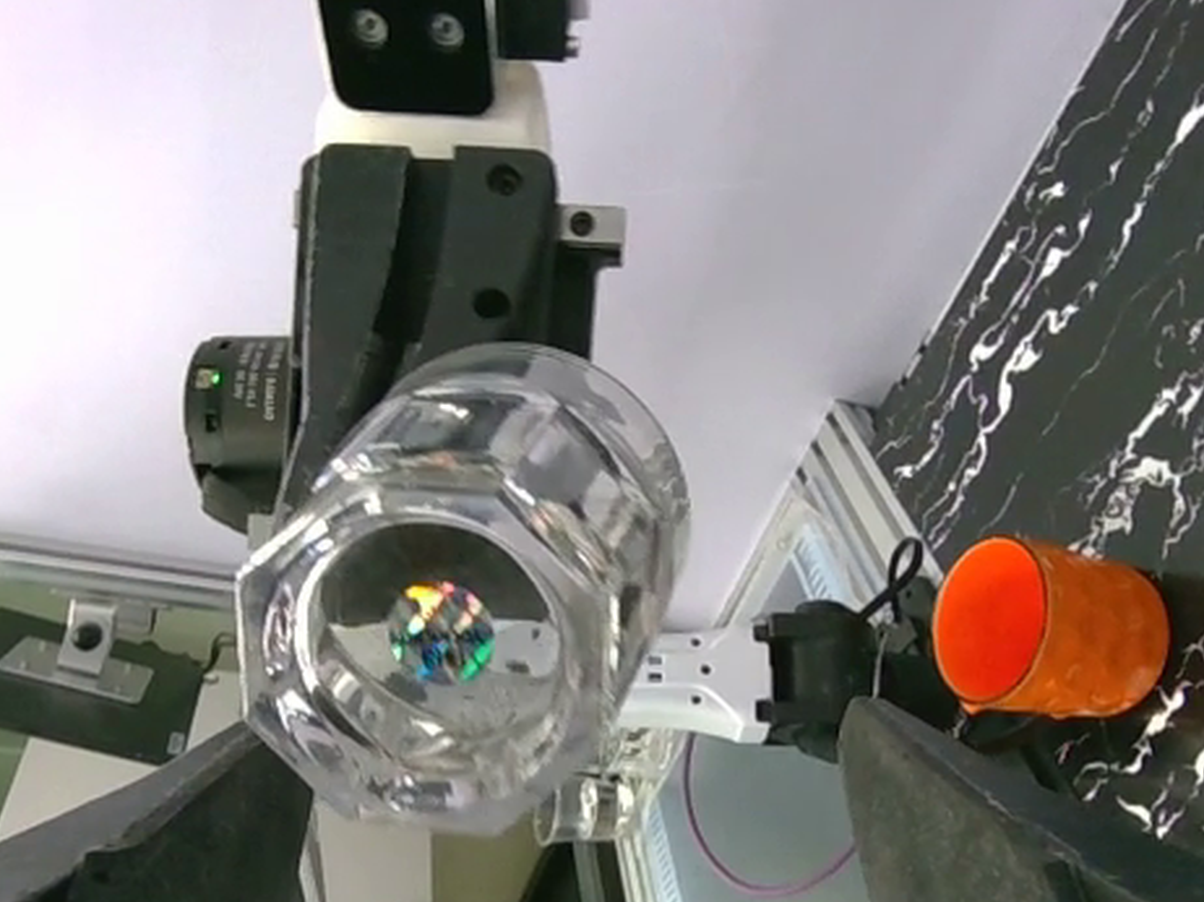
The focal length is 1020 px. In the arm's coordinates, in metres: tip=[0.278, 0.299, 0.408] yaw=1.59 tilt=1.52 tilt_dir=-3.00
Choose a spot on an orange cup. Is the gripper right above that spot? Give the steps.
Orange cup: at (1048, 626)
Going straight down, the gripper lands: right of the image
Offset right in the image ≈ -0.189 m
Offset up in the image ≈ 0.175 m
Image right, in the arm's axes = (cos(yaw), sin(yaw)) = (cos(1.59), sin(1.59)) = (-0.019, 1.000)
Image up, in the arm's axes = (-sin(yaw), cos(yaw)) = (-1.000, -0.019)
Move = offset right × image right + offset up × image up = -0.189 × (-0.019, 1.000) + 0.175 × (-1.000, -0.019) = (-0.171, -0.192) m
Goal = tip + move = (0.278, 0.299) + (-0.171, -0.192) = (0.107, 0.107) m
Length of the move = √((-0.171)² + (-0.192)²) = 0.257 m
Lined up (within 0.02 m)? 0.257 ≥ 0.02, so no
